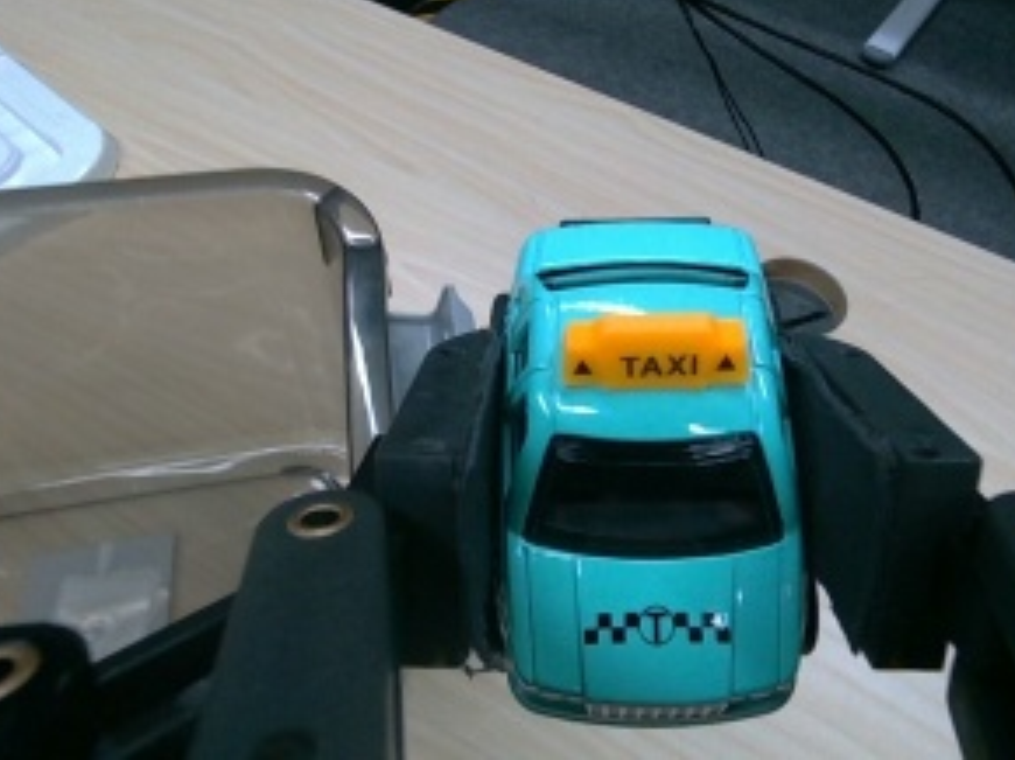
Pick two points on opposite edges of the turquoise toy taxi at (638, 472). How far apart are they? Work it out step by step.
Actual size ≈ 3.2 cm
Edges: (505, 472), (792, 472)
Size in the image = 792 - 505 = 287 px
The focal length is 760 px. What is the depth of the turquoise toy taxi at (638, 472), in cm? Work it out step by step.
Depth = focal length · actual size / size in the image = 760 · 3.2 / 287 = 8.5 cm
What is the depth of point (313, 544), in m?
0.06
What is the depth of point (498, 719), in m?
0.26
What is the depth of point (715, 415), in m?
0.09
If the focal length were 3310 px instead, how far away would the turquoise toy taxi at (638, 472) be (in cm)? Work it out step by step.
Depth = focal length · actual size / size in the image = 3310 · 3.2 / 287 = 36.9 cm
